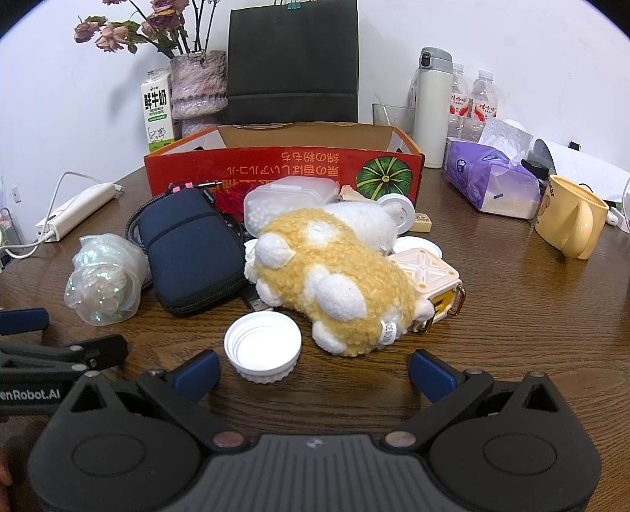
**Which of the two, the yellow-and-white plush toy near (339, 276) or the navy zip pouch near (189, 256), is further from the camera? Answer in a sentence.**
Of the yellow-and-white plush toy near (339, 276) and the navy zip pouch near (189, 256), the more distant from the viewpoint is the navy zip pouch.

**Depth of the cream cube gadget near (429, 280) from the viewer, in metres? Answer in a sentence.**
The distance between the lens and the cream cube gadget near (429, 280) is 0.167 metres.

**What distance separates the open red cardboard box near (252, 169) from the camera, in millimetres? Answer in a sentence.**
The estimated depth of the open red cardboard box near (252, 169) from the camera is 287 millimetres.

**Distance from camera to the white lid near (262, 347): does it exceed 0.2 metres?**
no

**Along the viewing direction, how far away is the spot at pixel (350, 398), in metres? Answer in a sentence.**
From the lens, the spot at pixel (350, 398) is about 0.144 metres away.

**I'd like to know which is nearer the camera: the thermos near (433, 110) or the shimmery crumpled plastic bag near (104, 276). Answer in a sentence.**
Looking at the thermos near (433, 110) and the shimmery crumpled plastic bag near (104, 276), what sits nearer the lens is the shimmery crumpled plastic bag.

